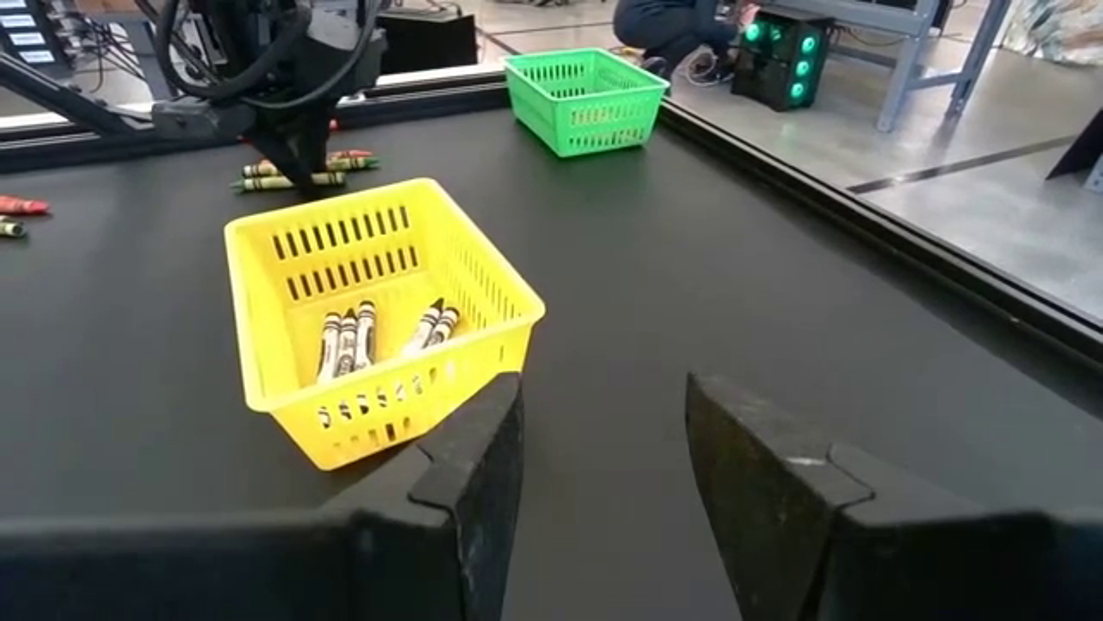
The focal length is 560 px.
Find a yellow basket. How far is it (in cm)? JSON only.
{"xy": [385, 244], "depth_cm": 33.3}
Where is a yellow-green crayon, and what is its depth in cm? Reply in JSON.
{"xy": [259, 183], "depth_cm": 46.3}
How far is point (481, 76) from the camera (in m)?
0.68
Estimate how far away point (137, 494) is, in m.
0.23
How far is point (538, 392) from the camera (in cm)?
27.1
